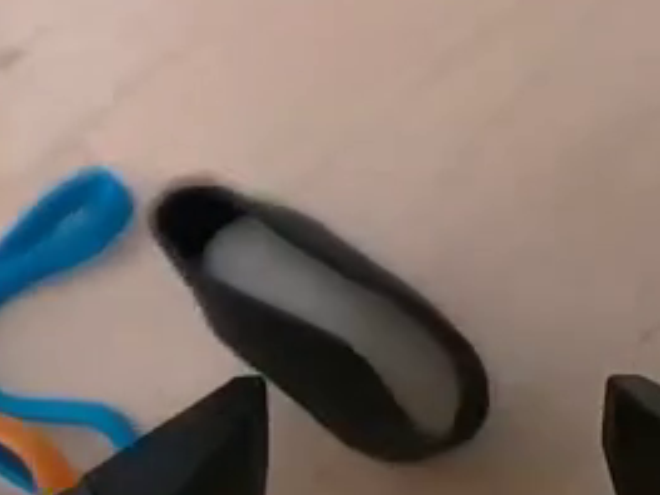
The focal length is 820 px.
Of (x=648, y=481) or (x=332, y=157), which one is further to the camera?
(x=332, y=157)

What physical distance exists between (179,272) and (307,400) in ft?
0.098

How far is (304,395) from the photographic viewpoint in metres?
0.129

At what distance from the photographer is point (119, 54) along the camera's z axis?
0.467 ft

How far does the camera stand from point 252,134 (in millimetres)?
138

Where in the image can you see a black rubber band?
(324,322)

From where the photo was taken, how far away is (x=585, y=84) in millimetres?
134

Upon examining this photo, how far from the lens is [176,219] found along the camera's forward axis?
136mm

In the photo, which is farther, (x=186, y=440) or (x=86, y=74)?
(x=86, y=74)

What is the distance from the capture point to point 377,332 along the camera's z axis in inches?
5.10

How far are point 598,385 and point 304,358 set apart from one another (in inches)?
1.84

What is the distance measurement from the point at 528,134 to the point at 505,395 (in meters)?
0.043

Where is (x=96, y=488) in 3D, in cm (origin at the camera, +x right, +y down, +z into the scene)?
(-2.1, 2.2, 7.3)

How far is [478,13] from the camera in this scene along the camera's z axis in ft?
0.453

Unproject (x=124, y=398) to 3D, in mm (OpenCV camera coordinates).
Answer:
(-33, 25, 132)

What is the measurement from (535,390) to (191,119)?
7.2cm

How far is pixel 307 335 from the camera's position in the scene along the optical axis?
130mm
